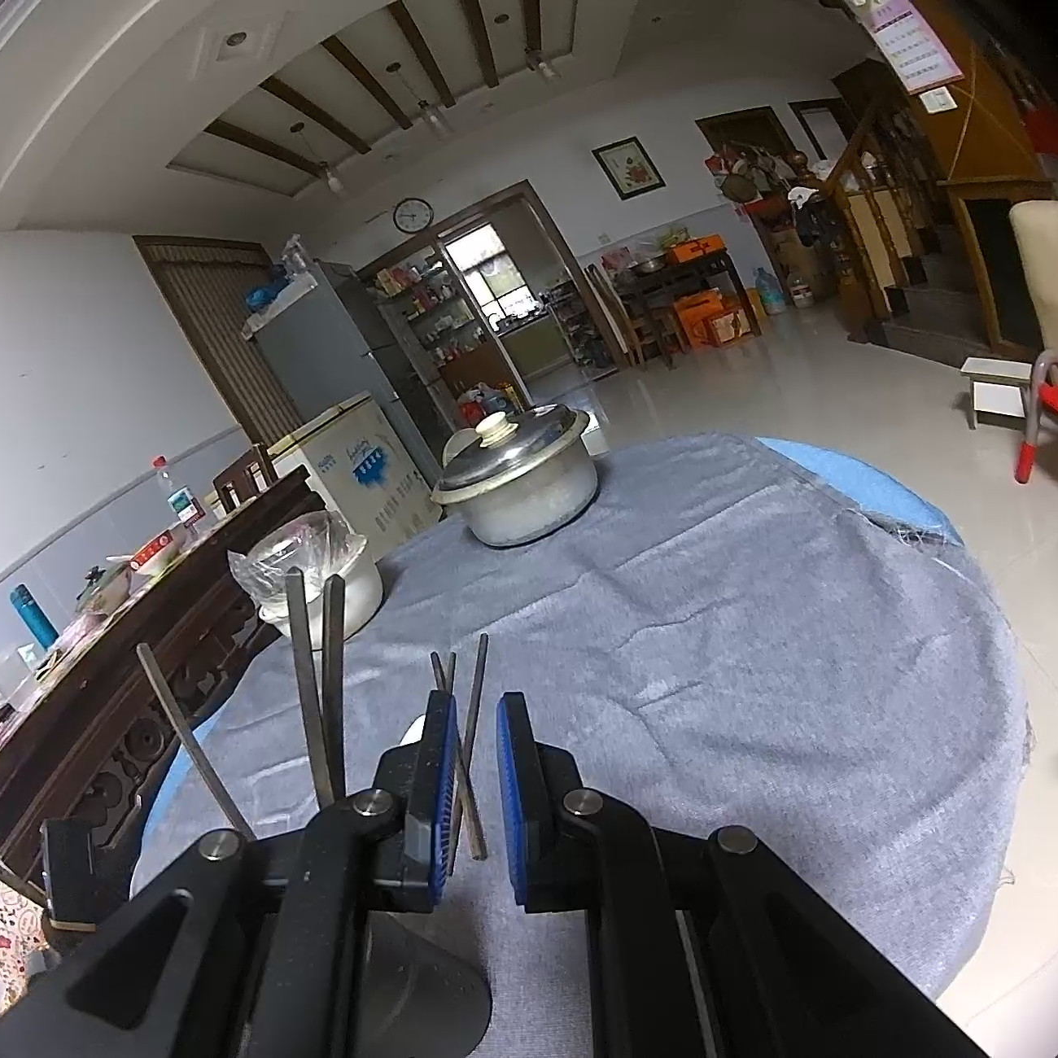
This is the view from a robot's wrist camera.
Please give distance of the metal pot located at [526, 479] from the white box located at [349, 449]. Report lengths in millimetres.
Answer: around 1820 millimetres
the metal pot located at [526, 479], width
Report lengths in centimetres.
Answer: around 20.0 centimetres
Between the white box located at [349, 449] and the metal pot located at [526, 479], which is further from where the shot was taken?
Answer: the white box
